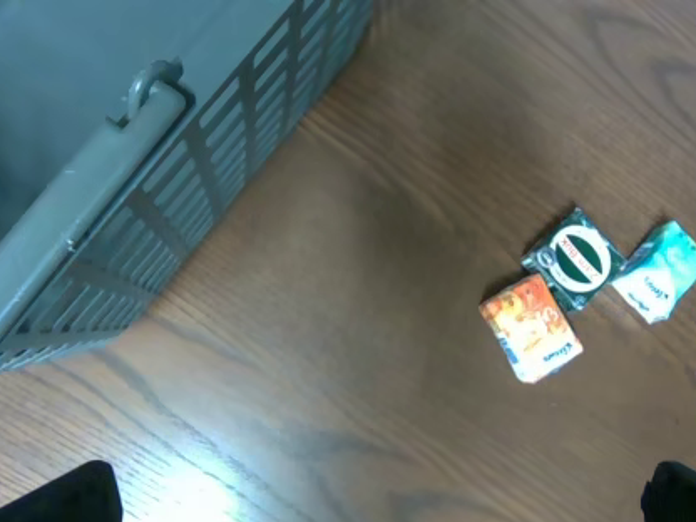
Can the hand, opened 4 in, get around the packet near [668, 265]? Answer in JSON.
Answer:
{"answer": true}
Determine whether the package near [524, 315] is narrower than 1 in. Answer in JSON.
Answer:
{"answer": false}
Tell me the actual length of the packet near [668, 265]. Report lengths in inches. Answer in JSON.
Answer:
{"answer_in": 3.0}
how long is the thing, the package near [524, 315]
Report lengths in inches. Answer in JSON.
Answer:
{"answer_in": 3.0}
